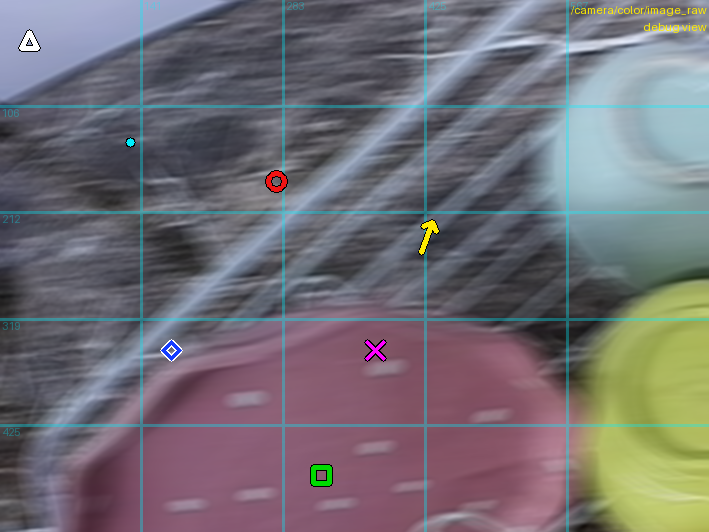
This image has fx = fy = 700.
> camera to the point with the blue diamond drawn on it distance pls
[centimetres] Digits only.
47.4
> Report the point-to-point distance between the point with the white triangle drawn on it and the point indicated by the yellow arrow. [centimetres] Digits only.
62.8
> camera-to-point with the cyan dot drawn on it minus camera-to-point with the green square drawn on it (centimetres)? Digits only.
38.8
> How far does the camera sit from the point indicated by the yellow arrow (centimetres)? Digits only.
37.8
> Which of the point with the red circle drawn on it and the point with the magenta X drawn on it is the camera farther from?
point with the red circle drawn on it
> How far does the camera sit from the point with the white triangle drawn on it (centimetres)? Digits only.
75.9
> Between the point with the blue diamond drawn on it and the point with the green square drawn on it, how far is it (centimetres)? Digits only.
26.7
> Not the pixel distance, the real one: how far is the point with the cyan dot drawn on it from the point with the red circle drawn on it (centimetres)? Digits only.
21.0
